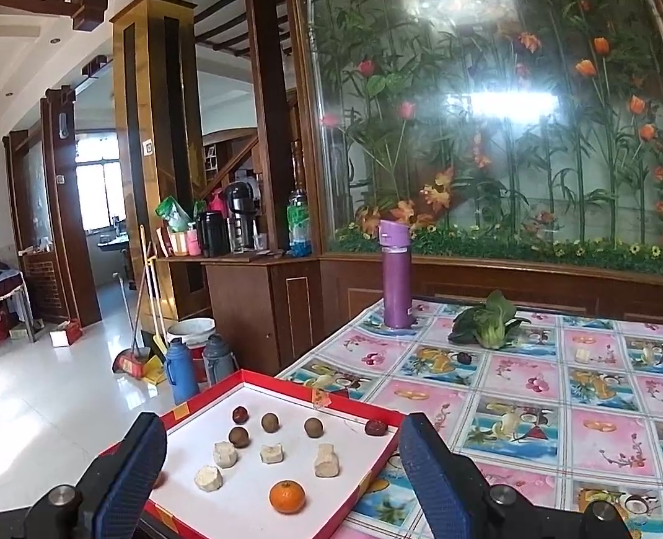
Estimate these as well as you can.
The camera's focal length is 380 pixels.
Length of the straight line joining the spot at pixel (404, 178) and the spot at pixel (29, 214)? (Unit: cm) ~447.1cm
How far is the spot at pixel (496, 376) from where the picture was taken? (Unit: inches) ~22.1in
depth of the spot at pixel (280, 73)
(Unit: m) ~1.838m
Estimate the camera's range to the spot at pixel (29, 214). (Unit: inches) ~142.1in
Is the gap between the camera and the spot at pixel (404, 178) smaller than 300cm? Yes
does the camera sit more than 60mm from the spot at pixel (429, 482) Yes
